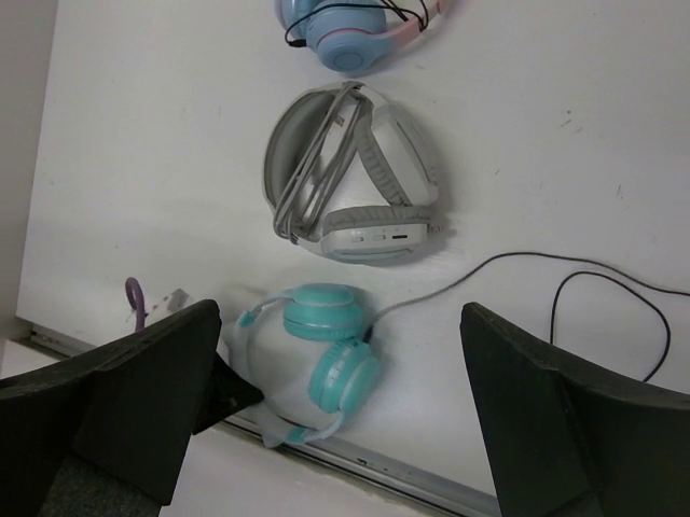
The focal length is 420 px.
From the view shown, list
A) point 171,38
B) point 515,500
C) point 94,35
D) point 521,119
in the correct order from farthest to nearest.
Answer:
point 94,35 > point 171,38 > point 521,119 > point 515,500

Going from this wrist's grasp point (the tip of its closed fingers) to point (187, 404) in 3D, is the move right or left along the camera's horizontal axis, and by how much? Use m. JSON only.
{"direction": "left", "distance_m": 0.042}

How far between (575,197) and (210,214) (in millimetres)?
449

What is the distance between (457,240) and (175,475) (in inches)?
15.50

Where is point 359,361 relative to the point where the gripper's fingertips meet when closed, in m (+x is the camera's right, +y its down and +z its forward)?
(0.011, 0.091, 0.291)

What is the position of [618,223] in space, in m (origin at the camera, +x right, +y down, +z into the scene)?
(0.258, -0.031, 0.410)

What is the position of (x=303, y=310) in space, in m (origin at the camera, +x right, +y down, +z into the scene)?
(-0.054, 0.058, 0.446)

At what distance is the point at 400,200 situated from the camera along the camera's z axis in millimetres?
410

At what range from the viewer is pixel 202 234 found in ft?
1.926

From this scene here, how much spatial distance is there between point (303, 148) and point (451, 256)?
0.221 meters

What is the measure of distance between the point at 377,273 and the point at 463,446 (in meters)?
0.213

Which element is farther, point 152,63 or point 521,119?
point 152,63

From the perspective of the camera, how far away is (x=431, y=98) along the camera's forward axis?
47.6cm

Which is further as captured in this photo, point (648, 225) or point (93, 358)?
point (648, 225)

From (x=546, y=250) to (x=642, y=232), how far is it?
0.087 m

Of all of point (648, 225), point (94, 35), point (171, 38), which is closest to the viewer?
point (648, 225)

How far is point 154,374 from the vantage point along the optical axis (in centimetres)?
10.1

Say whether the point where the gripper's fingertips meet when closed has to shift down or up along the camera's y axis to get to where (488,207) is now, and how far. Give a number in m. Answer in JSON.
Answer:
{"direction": "up", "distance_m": 0.071}

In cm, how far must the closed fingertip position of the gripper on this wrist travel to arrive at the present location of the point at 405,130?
29.9

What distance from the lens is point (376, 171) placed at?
0.407 m

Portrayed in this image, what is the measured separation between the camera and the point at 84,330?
2.187 feet

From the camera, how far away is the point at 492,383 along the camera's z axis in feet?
0.376

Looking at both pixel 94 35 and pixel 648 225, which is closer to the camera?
pixel 648 225

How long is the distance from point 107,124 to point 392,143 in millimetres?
502

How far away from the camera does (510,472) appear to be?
0.332 ft

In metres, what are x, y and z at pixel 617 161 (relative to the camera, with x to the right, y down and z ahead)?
(0.258, -0.093, 0.411)

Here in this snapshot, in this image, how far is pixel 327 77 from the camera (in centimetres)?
52.2
